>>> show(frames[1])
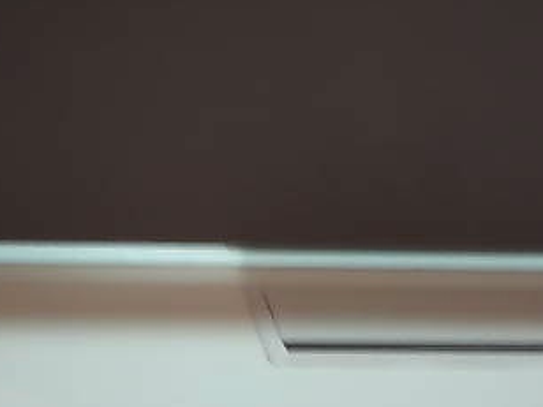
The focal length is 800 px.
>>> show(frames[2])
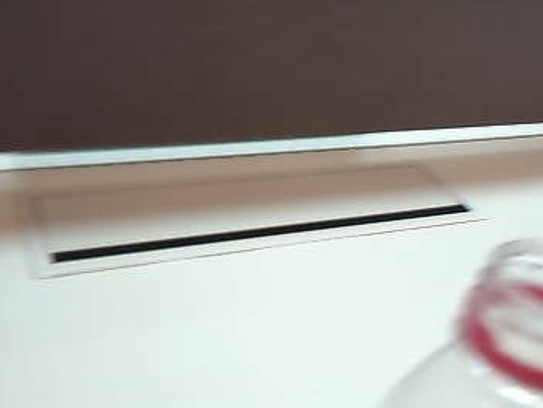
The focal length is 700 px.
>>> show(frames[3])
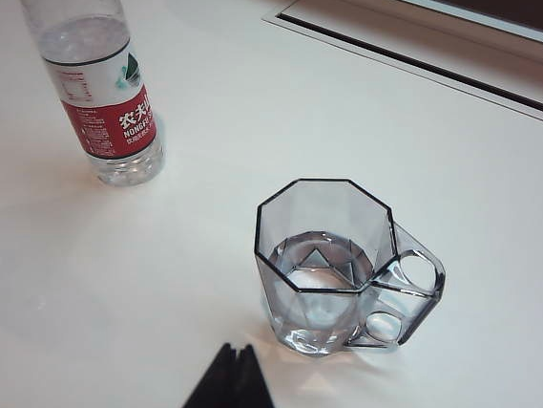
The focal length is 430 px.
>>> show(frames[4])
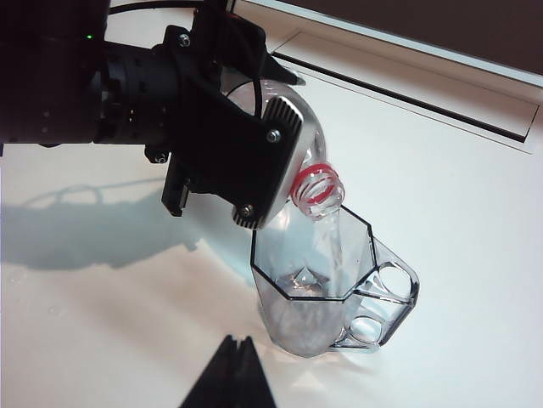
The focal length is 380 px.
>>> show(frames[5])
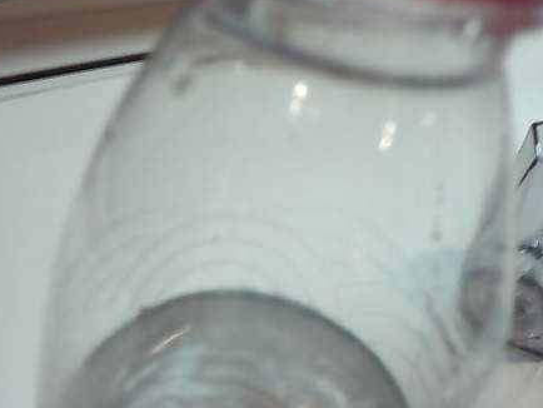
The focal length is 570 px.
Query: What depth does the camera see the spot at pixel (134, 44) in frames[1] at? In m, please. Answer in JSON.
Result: {"answer_m": 0.57}
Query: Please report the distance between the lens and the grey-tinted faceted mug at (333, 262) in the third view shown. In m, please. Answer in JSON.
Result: {"answer_m": 0.31}
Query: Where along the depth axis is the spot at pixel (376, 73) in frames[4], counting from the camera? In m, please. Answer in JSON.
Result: {"answer_m": 0.56}
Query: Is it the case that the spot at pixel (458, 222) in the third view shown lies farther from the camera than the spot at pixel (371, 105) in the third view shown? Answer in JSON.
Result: {"answer": false}
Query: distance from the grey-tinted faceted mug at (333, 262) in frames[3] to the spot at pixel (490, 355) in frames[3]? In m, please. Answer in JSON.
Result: {"answer_m": 0.12}
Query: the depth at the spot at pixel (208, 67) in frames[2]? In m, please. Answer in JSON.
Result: {"answer_m": 0.60}
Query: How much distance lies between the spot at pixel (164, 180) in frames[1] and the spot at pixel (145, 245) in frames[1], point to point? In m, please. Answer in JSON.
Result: {"answer_m": 0.06}
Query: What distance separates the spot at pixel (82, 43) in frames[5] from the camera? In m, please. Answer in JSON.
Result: {"answer_m": 0.47}
